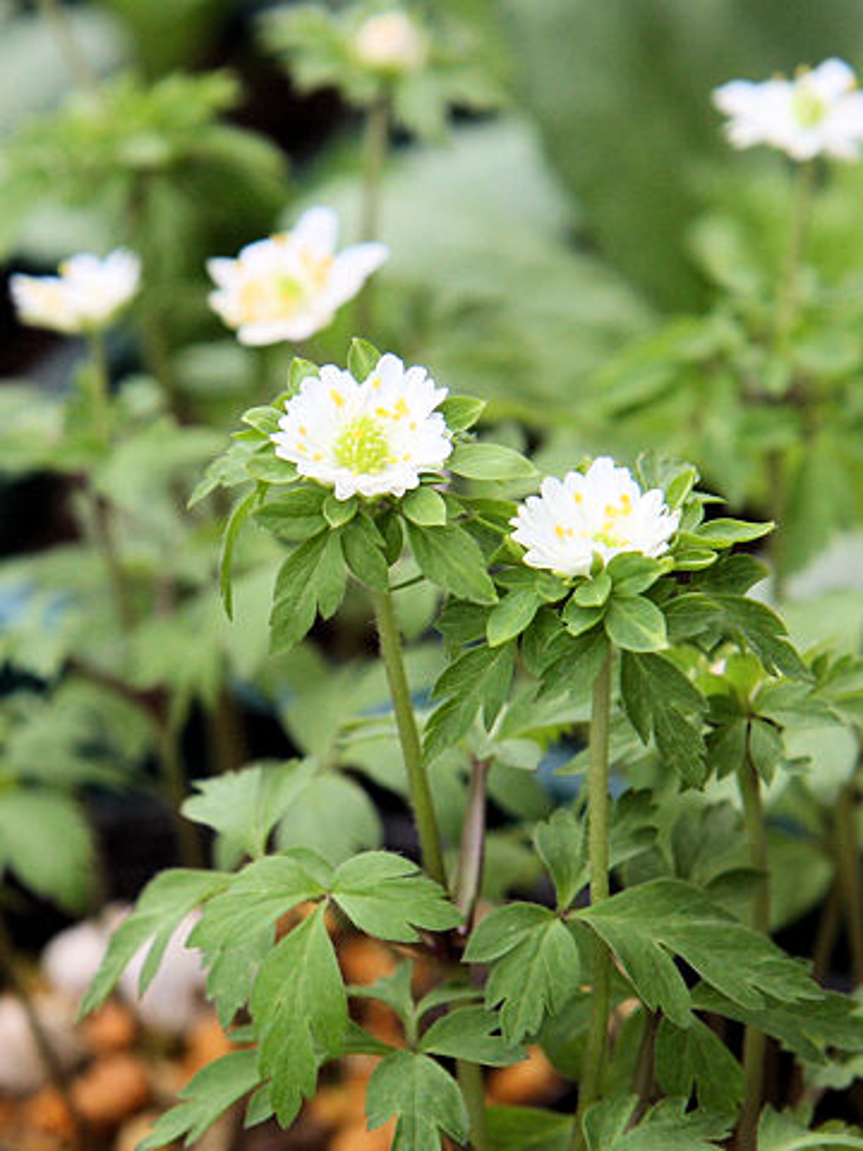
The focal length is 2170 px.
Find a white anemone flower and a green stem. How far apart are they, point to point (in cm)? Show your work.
White anemone flower: pixel (365, 430), depth: about 25.2 cm
Green stem: pixel (408, 737), depth: about 26.9 cm
Gap in the image plane: about 3.7 cm
Depth gap = 26.9 - 25.2 = 1.7 cm
Total distance = sqrt(gap in the image plane^2 + depth gap^2) = sqrt(3.7^2 + 1.7^2) = 4.1 cm
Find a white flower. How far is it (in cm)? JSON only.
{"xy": [291, 281], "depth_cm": 35.5}
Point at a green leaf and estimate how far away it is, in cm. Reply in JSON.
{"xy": [696, 943], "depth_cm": 25.4}
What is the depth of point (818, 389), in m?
0.397
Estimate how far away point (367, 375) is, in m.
0.263
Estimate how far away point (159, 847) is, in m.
0.455
